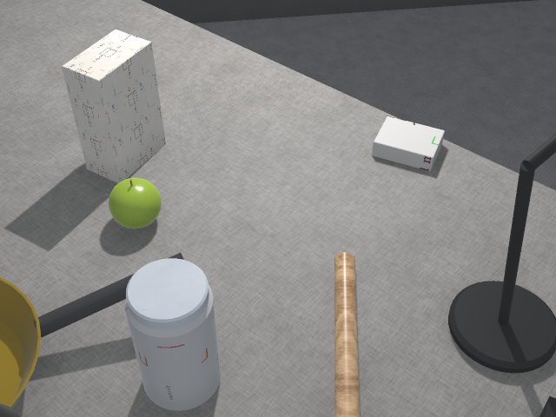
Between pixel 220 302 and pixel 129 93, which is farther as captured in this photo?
pixel 129 93

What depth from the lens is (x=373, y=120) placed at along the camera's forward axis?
109.0 cm

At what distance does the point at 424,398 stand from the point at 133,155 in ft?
1.645

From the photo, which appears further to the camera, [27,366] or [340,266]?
[340,266]

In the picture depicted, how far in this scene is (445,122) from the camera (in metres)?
2.609

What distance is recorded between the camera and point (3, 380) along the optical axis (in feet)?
2.515

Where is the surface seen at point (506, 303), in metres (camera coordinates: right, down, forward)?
(0.241, 0.100, 0.762)

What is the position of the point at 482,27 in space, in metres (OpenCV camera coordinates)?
(0.870, -0.771, 3.075)

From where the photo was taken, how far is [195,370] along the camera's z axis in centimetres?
69.8

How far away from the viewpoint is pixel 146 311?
2.115ft

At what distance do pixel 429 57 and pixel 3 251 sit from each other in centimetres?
231.9

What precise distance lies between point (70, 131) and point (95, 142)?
13.5cm

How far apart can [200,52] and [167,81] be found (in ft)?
0.314

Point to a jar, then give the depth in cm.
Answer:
(174, 333), 64.9 cm

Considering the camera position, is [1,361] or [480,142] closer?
[1,361]

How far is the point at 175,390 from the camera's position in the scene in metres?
0.711

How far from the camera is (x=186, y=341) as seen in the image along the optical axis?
2.168 feet

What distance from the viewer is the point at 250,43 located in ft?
9.801
